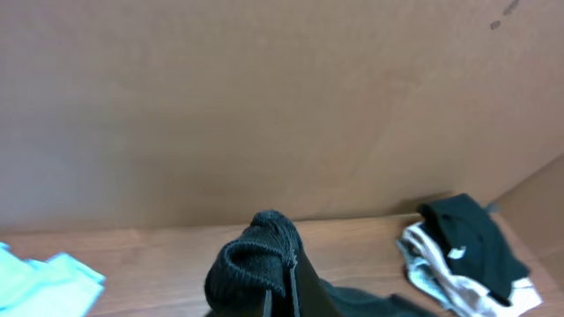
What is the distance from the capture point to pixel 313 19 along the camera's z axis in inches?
12.31

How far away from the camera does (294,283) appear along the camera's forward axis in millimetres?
68

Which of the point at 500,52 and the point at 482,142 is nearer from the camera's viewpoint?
the point at 500,52

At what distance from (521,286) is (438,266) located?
0.21 meters

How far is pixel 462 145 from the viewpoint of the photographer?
0.62 meters

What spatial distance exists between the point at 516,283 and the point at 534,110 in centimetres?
40.5

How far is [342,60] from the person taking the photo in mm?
365

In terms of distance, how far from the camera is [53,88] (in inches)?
12.60

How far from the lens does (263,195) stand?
60.2 centimetres

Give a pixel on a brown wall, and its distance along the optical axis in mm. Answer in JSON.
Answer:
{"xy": [265, 106], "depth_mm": 404}

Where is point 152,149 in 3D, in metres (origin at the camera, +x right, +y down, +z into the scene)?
(-0.197, -0.015, 0.429)

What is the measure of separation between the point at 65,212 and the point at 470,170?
907mm

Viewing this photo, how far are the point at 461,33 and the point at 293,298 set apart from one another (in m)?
0.44

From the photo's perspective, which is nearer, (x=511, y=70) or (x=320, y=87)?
(x=320, y=87)

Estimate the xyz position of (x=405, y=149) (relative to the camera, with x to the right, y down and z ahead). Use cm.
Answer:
(25.1, -2.0, 58.5)

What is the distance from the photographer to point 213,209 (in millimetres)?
606

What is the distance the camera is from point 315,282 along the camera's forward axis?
6.9 centimetres
